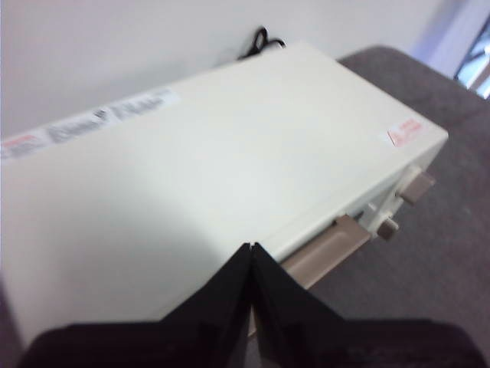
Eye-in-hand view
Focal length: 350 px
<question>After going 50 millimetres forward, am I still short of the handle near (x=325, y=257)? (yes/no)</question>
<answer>Yes</answer>
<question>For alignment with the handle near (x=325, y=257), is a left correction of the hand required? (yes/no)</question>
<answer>No</answer>
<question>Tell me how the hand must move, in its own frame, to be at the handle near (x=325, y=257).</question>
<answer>52 millimetres right, 62 millimetres down, 106 millimetres forward</answer>
